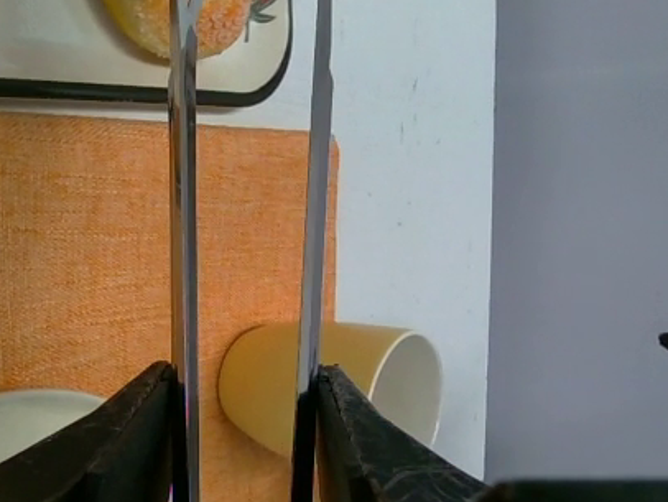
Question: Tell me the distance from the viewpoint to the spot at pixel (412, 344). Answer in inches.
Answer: 13.3 inches

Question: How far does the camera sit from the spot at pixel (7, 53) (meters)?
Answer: 0.246 meters

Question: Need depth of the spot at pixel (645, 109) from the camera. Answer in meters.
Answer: 0.653 meters

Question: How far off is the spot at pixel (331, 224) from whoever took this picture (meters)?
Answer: 0.425 meters

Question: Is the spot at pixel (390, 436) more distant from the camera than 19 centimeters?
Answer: No

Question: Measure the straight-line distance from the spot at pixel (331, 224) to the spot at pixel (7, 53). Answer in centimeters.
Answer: 22.6 centimeters

